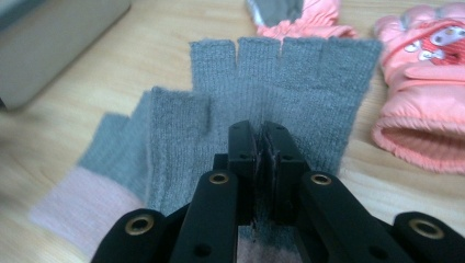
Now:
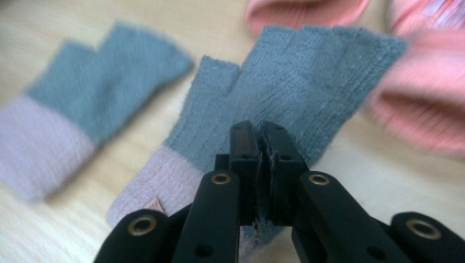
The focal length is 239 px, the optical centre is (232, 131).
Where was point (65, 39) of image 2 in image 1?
[104, 112]
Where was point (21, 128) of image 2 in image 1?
[81, 196]
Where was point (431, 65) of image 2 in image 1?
[419, 103]
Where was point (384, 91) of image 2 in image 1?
[384, 127]
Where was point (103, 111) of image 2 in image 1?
[146, 172]
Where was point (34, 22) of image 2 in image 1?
[77, 101]
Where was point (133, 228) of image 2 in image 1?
on the gripper
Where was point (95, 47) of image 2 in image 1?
[131, 117]
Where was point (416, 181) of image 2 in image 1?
[430, 202]
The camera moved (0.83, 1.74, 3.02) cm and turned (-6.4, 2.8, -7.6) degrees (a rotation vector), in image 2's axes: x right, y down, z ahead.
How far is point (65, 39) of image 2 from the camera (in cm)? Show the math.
Match in image 1: (104, 112)
Lens distortion: small
Corrected for the turn = (104, 112) rotated by (6.4, -2.8, 7.6) degrees = (92, 65)
Disparity in x = 92 - 65 = 27 px
Pixels from centre = 92 - 232 = -140 px
Depth = (focal length * move right - pixels from centre * move ahead) / disparity = (239 * 0.83 - (-140) * 3.02) / 27 = (198.37 - (-422.8)) / 27 = 621.17 / 27 = 23.0 cm
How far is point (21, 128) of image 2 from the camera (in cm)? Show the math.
Match in image 1: (81, 196)
Lens distortion: small
Corrected for the turn = (81, 196) rotated by (6.4, -2.8, 7.6) degrees = (62, 148)
Disparity in x = 62 - 21 = 41 px
Pixels from centre = 62 - 232 = -170 px
Depth = (focal length * move right - pixels from centre * move ahead) / disparity = (239 * 0.83 - (-170) * 3.02) / 41 = (198.37 - (-513.4)) / 41 = 711.77 / 41 = 17.4 cm
